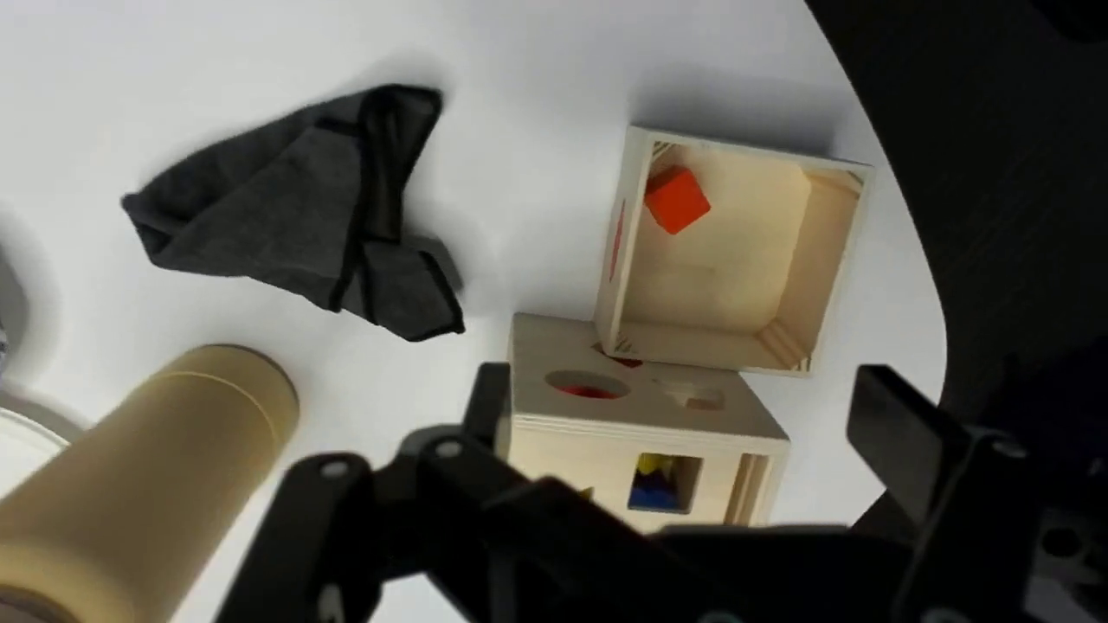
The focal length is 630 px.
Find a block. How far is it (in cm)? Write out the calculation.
Location: (679, 202)
Edges: (659, 173), (690, 224)
Size in pixels = √((690 - 659)² + (224 - 173)²) = 60 px
Actual size ≈ 3.7 cm
Depth = focal length · actual size / size in pixels = 630 · 3.7 / 60 = 38.9 cm
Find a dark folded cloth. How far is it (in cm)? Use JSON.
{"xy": [286, 200], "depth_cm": 35.4}
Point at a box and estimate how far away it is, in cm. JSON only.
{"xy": [813, 251], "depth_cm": 40.9}
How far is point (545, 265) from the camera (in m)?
0.422
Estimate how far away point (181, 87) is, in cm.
37.2
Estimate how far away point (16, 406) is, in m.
0.429
